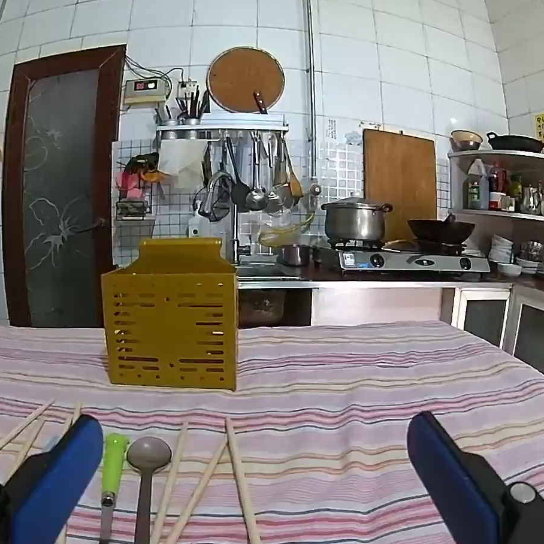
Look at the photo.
The length of the pot at (353, 217) is what? A rough figure will do.
=> 233 millimetres
Quick check: how far is the wooden chopstick at (183, 433) from the pot at (353, 217)? A rough figure will do.
=> 1202 millimetres
the wooden chopstick at (183, 433) vs the pot at (353, 217), which is further away
=> the pot
